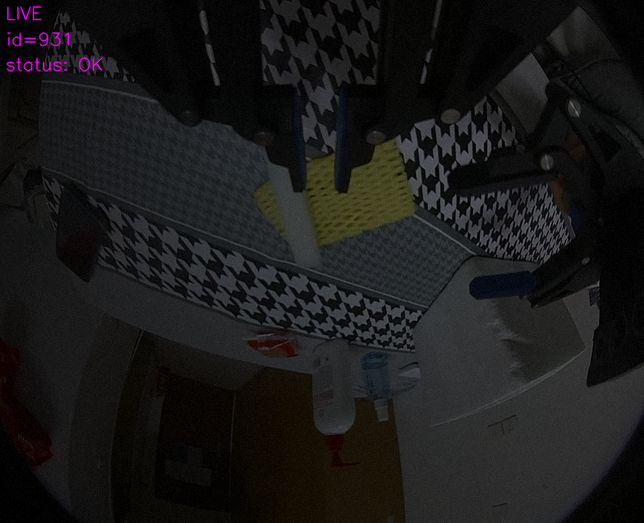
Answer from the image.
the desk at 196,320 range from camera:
31.8 cm
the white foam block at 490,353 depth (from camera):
18.4 cm
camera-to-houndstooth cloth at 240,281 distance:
26.1 cm
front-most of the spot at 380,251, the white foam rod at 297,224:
the white foam rod at 297,224
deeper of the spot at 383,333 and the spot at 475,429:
the spot at 475,429
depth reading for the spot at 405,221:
21.5 cm
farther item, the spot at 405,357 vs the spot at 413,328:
the spot at 405,357
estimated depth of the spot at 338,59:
12.3 cm
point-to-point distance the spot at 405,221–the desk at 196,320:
30.8 cm
